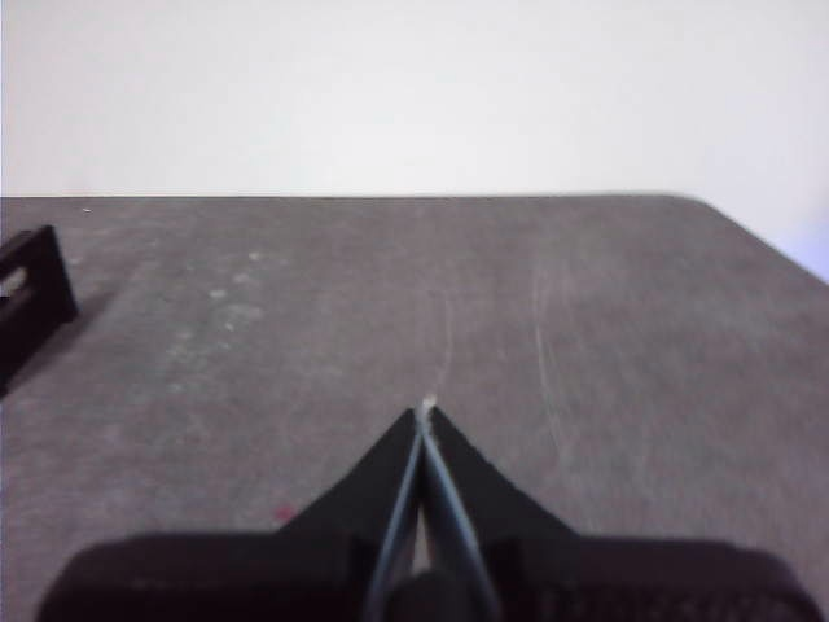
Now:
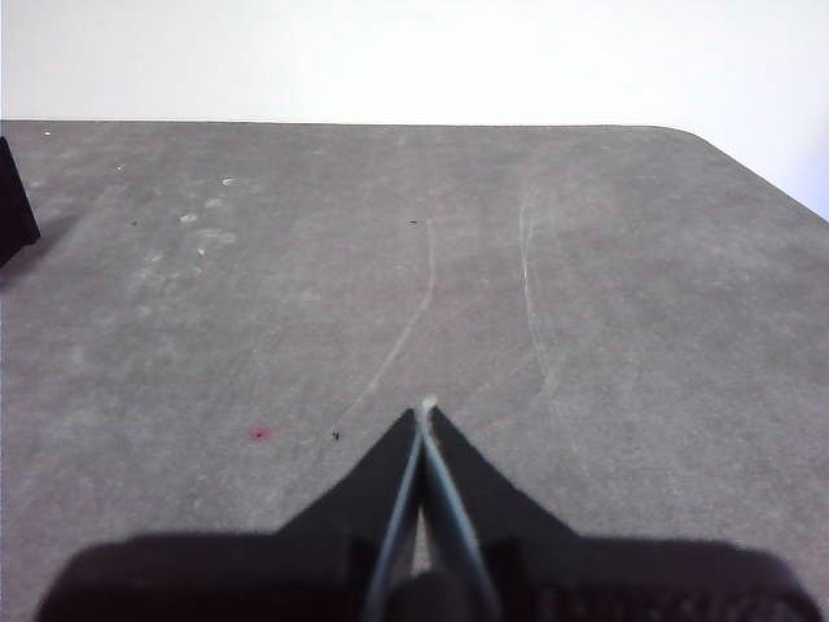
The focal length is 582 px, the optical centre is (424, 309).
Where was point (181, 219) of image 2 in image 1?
[211, 295]
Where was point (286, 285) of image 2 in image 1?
[309, 360]
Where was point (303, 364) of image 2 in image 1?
[325, 441]
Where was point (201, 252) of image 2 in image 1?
[229, 327]
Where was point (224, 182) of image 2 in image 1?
[252, 256]
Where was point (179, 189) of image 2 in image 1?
[209, 265]
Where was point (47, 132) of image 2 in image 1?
[86, 209]
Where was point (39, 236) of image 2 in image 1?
[77, 313]
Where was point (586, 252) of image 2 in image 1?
[597, 323]
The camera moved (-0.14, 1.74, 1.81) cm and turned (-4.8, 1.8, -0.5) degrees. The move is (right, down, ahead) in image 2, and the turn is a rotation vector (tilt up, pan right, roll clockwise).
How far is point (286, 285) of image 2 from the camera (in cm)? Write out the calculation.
In image 1: (309, 360)
Lens distortion: small
Corrected for the turn = (309, 360) rotated by (4.8, -1.8, 0.5) degrees = (290, 310)
Shift in y = 310 - 285 = 25 px
Pixels from centre = 310 - 309 = 1 px
Depth = (focal length * move down - pixels from centre * move ahead) / shift = (582 * 1.74 - 1 * 1.81) / 25 = (1012.68 - 1.81) / 25 = 1010.87 / 25 = 40.4 cm
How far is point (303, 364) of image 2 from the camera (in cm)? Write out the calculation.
In image 1: (325, 441)
Lens distortion: small
Corrected for the turn = (325, 441) rotated by (4.8, -1.8, 0.5) degrees = (307, 390)
Shift in y = 390 - 364 = 26 px
Pixels from centre = 390 - 309 = 81 px
Depth = (focal length * move down - pixels from centre * move ahead) / shift = (582 * 1.74 - 81 * 1.81) / 26 = (1012.68 - 146.61) / 26 = 866.07 / 26 = 33.3 cm
